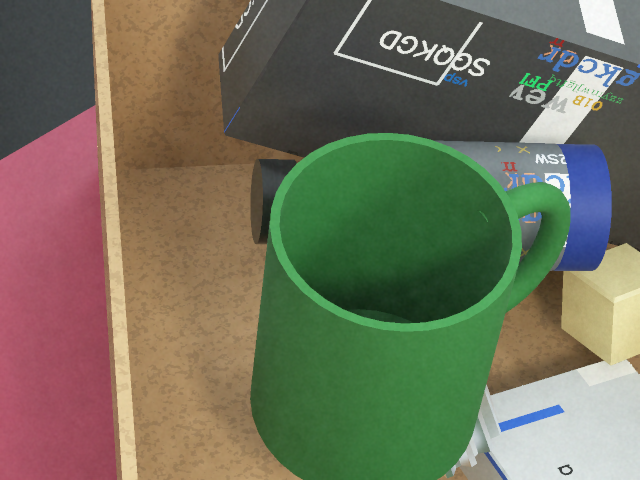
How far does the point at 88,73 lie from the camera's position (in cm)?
223.1

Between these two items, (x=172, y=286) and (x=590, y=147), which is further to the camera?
(x=172, y=286)

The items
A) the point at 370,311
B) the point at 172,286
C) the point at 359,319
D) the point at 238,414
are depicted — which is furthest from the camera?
the point at 172,286

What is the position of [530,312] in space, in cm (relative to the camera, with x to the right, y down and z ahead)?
(8.6, 3.0, 84.8)

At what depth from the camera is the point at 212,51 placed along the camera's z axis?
876mm

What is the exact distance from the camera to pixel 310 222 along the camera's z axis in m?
0.69

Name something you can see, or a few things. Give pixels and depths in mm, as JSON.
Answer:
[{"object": "block", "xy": [605, 305], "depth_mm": 773}]

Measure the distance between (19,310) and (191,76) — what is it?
0.411 feet

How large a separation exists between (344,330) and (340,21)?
0.14 metres

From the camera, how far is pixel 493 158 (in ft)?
2.39

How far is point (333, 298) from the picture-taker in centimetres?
73.3

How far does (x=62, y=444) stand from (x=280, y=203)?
0.18 metres

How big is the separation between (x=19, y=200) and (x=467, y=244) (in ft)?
0.90

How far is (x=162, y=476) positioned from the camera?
30.34 inches

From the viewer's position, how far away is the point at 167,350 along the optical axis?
82.3 cm

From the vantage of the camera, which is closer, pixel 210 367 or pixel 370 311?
pixel 370 311

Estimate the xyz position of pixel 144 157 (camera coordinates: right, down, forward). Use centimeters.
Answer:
(-7.6, -3.6, 90.8)

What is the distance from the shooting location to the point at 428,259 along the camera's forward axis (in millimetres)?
711
